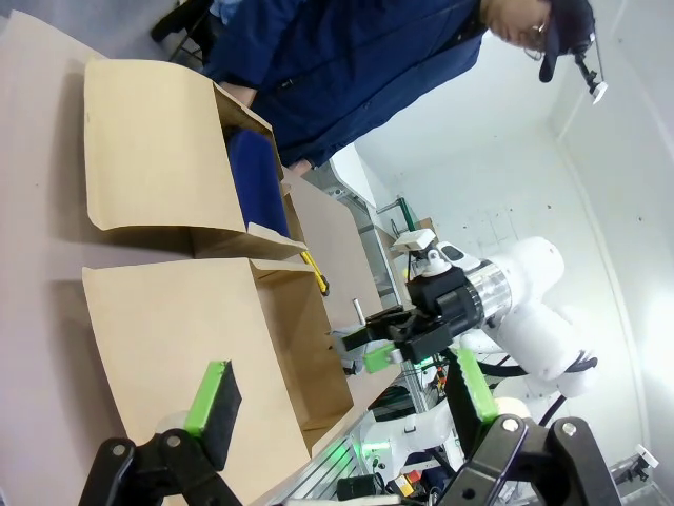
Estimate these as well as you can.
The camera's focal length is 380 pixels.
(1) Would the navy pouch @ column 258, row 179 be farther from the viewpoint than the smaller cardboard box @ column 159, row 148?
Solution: yes
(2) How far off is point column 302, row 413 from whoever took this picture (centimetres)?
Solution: 56.7 centimetres
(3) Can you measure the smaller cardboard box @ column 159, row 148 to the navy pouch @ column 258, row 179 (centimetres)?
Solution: 21.8 centimetres
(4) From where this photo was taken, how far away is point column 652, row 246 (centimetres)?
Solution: 239.8 centimetres
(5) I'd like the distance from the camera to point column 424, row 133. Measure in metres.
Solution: 3.189 metres
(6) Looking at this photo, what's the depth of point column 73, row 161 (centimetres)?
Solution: 31.9 centimetres
